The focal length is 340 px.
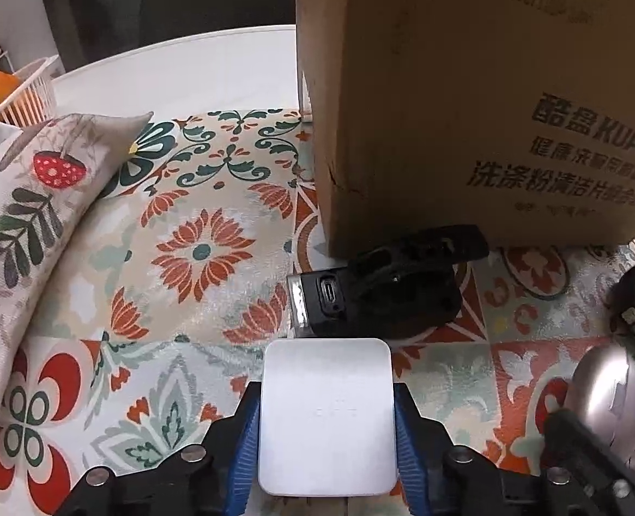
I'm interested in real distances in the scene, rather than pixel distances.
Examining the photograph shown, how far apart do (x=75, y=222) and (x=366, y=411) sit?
0.184m

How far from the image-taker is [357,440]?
91 millimetres

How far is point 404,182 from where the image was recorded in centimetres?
11.5

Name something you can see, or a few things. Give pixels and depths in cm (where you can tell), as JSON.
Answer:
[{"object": "patterned tablecloth", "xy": [200, 253], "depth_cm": 16.0}, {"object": "white plug-in charger", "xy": [328, 417], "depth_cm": 9.6}, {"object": "floral tissue pouch", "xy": [4, 242]}]

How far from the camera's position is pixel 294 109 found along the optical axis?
24.3 cm

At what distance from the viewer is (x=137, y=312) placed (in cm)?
14.1

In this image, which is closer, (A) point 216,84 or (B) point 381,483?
(B) point 381,483

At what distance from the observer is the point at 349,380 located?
102 mm

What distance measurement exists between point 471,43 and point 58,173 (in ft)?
0.658

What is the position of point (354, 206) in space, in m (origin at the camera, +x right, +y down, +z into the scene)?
(0.014, -0.019, 0.123)

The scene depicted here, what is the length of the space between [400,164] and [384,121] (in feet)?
0.063

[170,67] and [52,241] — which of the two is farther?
[170,67]

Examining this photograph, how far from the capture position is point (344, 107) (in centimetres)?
8.9

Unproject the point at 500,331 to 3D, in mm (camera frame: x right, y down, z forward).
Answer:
(85, 32, 136)

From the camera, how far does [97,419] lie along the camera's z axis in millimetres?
110

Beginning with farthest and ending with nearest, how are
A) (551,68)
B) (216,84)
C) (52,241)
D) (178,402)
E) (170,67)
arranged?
(170,67)
(216,84)
(52,241)
(178,402)
(551,68)

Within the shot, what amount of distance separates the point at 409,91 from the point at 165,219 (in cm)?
14.5

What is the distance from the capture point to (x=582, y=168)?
10.7cm
